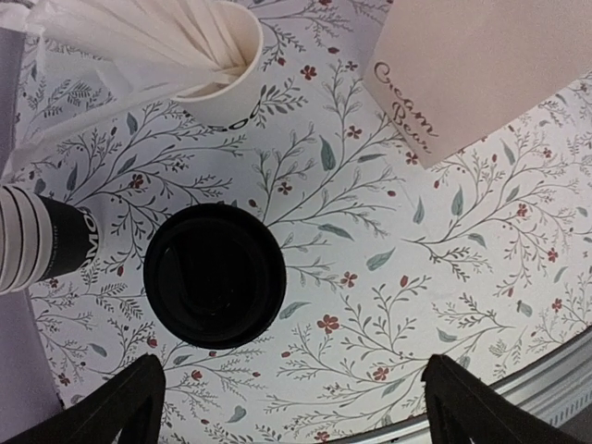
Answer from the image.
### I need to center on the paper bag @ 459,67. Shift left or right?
right

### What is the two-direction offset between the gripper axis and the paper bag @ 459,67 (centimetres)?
10.3 centimetres right / 10.2 centimetres up

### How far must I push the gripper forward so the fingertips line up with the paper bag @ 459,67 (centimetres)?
12.7 centimetres

